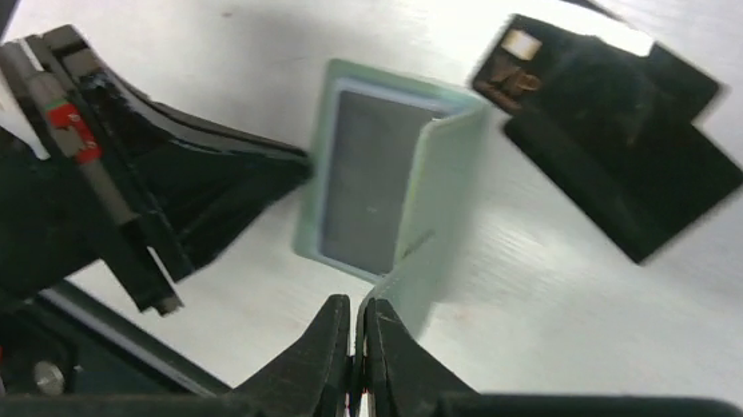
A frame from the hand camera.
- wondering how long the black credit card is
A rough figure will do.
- roughly 11 centimetres
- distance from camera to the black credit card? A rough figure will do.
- roughly 21 centimetres
